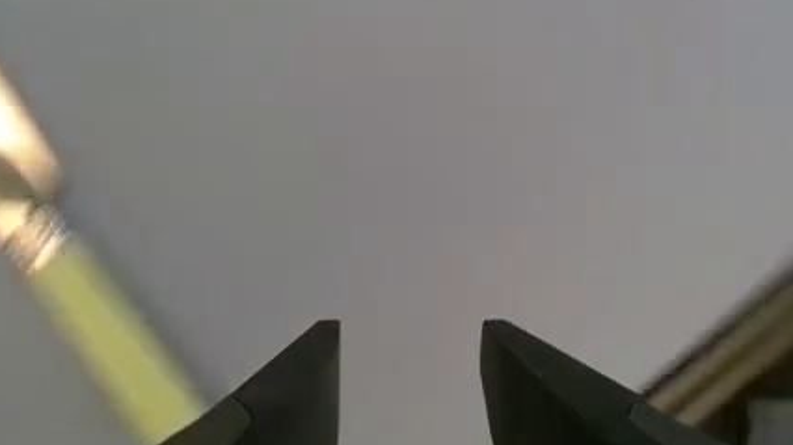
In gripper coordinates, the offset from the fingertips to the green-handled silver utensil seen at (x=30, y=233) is nine centimetres left, one centimetre up and four centimetres forward.
